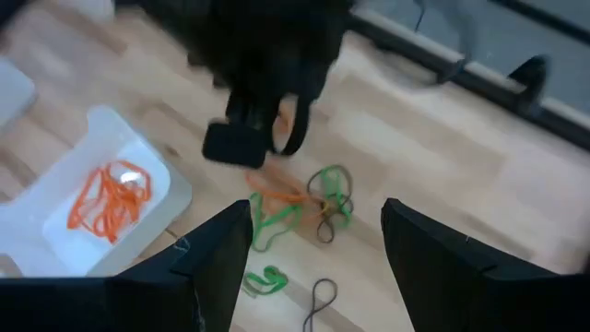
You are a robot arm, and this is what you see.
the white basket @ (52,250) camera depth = 37.1 centimetres
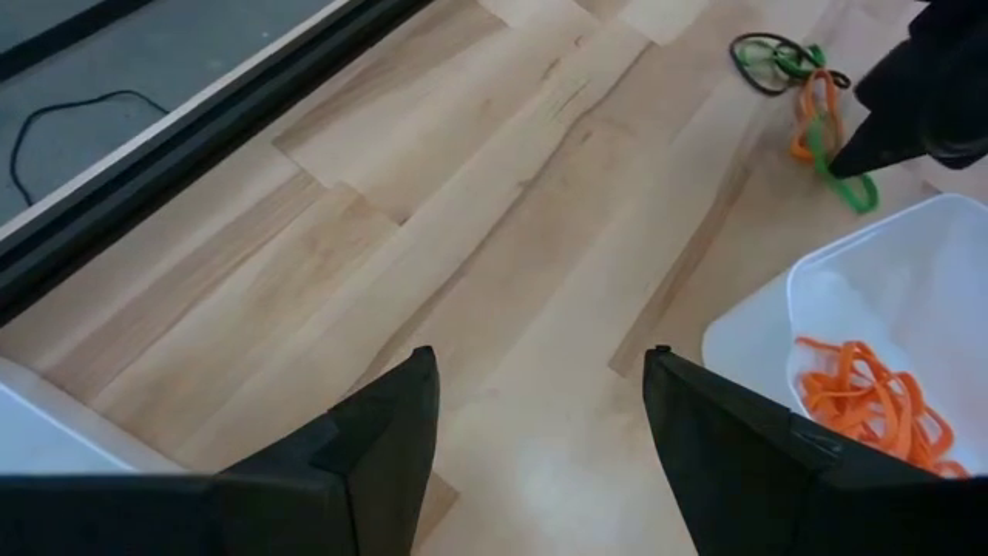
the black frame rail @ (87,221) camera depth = 23.2 centimetres
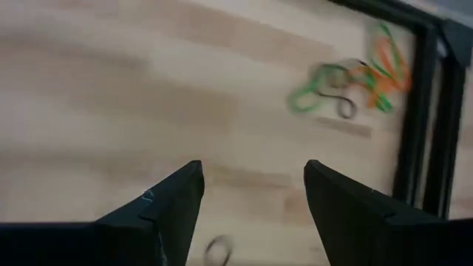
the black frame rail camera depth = 31.1 centimetres
